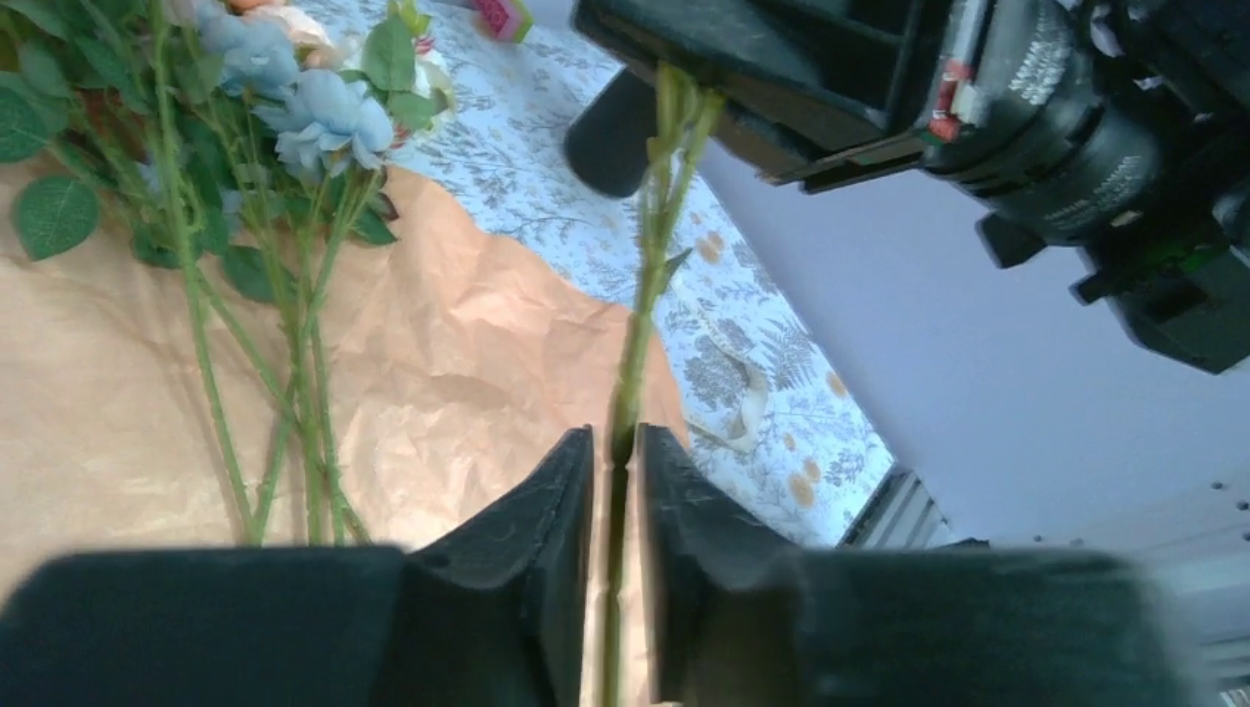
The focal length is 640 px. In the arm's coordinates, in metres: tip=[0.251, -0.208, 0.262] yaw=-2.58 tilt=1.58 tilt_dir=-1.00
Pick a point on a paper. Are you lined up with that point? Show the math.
Paper: at (475, 349)
Spot straight below the gripper: (307, 669)
Error right in the picture ≈ 0.045 m
Error up in the picture ≈ 0.222 m
Picture right, in the arm's axes = (cos(yaw), sin(yaw)) = (cos(-2.58), sin(-2.58)) = (-0.846, -0.533)
Picture up, in the arm's axes = (-sin(yaw), cos(yaw)) = (0.533, -0.846)
Move = error right × picture right + error up × picture up = 0.045 × (-0.846, -0.533) + 0.222 × (0.533, -0.846) = (0.080, -0.212) m
New position = tip + move = (0.251, -0.208) + (0.080, -0.212) = (0.331, -0.420) m
Distance to move = √(0.080² + (-0.212)²) = 0.227 m
Lined up (within 0.02 m)? 0.227 ≥ 0.02, so no
